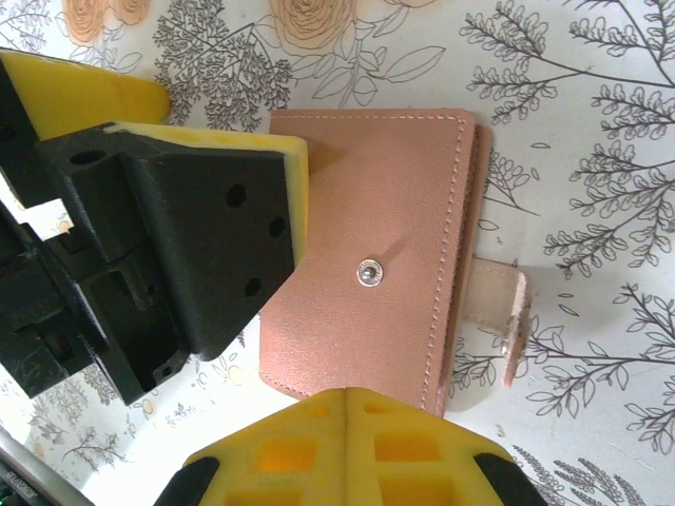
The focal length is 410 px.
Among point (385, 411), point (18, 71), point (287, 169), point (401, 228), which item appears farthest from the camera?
point (18, 71)

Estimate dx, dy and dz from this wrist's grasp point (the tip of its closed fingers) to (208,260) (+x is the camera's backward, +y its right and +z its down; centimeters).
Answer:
(-0.1, -3.2, -3.4)

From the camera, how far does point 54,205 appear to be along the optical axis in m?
0.26

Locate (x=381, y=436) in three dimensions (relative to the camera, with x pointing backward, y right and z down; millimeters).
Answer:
(-71, 7, 32)

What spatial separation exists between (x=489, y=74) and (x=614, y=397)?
102 millimetres

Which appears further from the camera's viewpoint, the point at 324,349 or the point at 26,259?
the point at 324,349

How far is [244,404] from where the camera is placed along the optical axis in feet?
0.64

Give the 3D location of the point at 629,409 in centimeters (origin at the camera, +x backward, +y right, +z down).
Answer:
(-11.6, 8.3, 4.5)

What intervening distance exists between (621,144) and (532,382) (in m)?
0.07

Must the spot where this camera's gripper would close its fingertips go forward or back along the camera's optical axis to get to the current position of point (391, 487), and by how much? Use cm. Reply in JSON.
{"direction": "back", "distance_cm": 3.5}

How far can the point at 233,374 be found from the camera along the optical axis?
0.20 metres

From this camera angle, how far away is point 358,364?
144mm

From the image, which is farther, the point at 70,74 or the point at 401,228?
the point at 70,74

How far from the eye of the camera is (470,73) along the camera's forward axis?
125 mm

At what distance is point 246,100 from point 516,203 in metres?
0.11

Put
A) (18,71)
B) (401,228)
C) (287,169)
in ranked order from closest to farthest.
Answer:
(287,169), (401,228), (18,71)

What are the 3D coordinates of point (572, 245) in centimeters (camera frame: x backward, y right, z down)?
(-11.8, 6.7, -0.2)

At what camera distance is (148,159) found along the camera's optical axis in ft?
0.25

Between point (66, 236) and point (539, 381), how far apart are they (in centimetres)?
13.5

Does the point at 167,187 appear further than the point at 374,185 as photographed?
No

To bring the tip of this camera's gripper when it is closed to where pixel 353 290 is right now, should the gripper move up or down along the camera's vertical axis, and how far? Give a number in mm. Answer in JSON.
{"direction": "up", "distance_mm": 23}

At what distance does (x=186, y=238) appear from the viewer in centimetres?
8.8

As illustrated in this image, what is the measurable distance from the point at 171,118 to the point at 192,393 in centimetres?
14.0

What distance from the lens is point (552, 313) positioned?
12.3 cm

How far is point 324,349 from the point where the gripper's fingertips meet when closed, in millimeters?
57

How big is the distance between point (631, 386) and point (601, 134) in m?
0.07

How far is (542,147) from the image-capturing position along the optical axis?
118 mm
